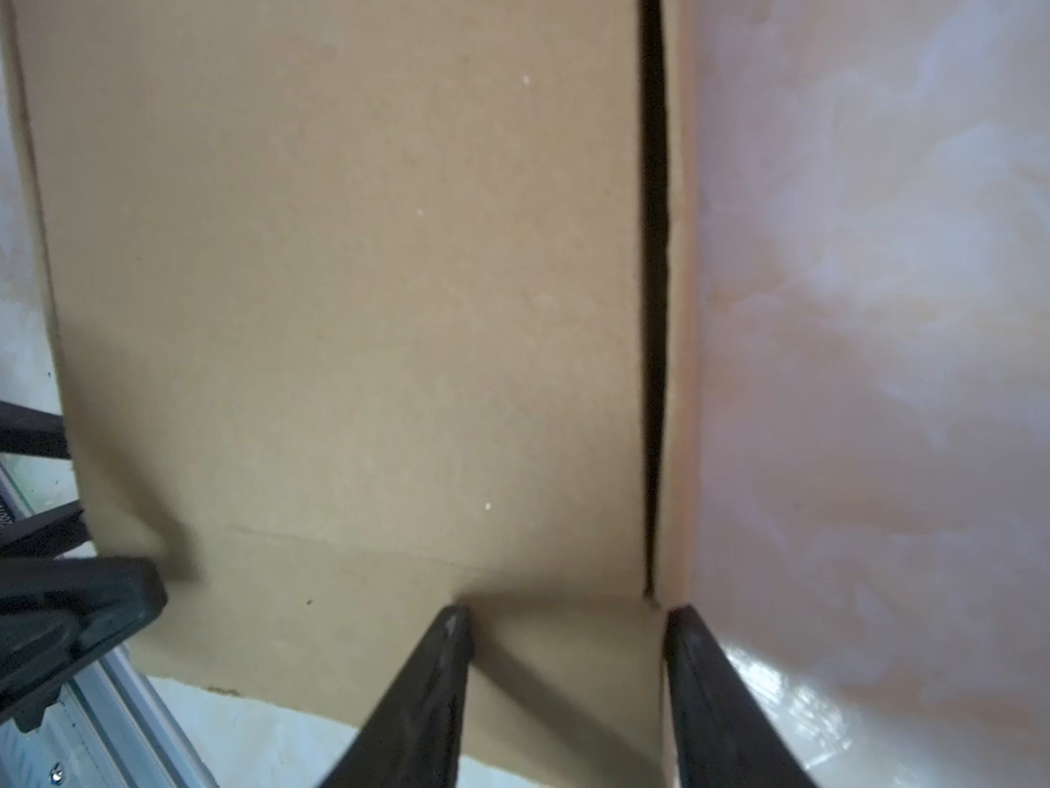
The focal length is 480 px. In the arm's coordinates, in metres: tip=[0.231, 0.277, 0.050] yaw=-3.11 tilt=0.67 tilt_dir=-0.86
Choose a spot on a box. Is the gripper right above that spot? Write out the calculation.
Box: pixel (359, 138)
Spot straight below the gripper: (557, 634)
Offset right in the picture ≈ -0.029 m
Offset up in the picture ≈ 0.088 m
Picture right, in the arm's axes = (cos(yaw), sin(yaw)) = (cos(-3.11), sin(-3.11)) = (-1.000, -0.032)
Picture up, in the arm's axes = (-sin(yaw), cos(yaw)) = (0.032, -1.000)
Move = offset right * picture right + offset up * picture up = -0.029 * (-1.000, -0.032) + 0.088 * (0.032, -1.000) = (0.032, -0.087) m
Target = tip + move = (0.231, 0.277) + (0.032, -0.087) = (0.263, 0.190) m
Length of the move = sqrt(0.032^2 + (-0.087)^2) = 0.093 m
Lined up (within 0.02 m)? 0.093 >= 0.02, so no
